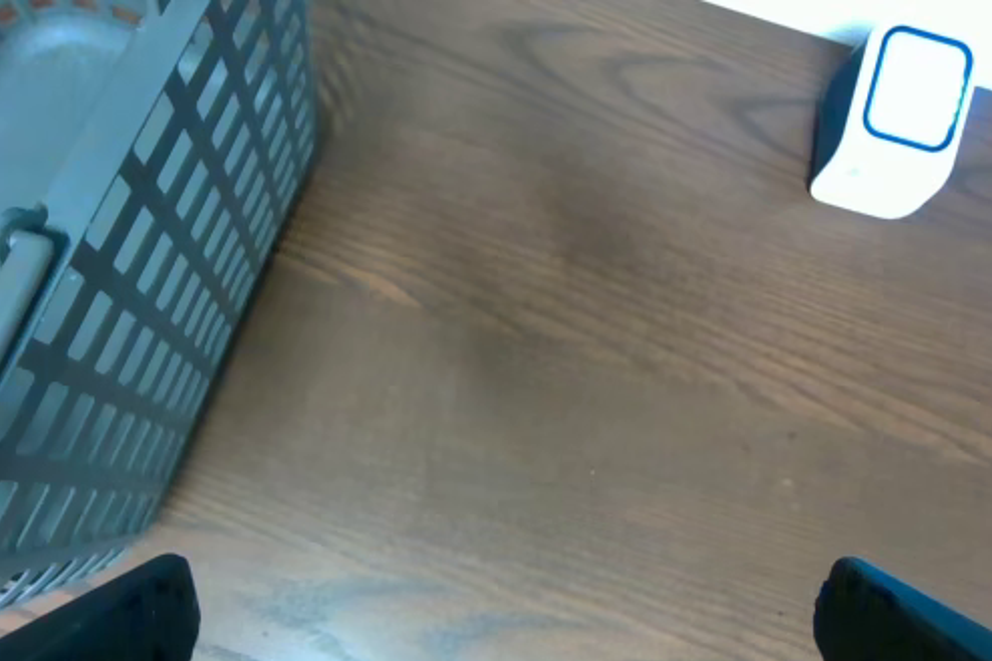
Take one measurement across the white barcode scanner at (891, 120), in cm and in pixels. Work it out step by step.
Real span ≈ 10.6 cm
Edges: (823, 102), (958, 139)
Span in pixels = √((958 - 823)² + (139 - 102)²) = 140 px
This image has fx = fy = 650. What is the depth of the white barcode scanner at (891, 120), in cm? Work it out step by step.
Distance = focal length · real span / span in pixels = 650 · 10.6 / 140 = 49.2 cm
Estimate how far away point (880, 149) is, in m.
0.48
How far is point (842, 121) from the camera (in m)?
0.50
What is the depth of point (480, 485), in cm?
45.1
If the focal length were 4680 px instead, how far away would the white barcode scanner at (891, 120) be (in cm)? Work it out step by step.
Distance = focal length · real span / span in pixels = 4680 · 10.6 / 140 = 354.3 cm
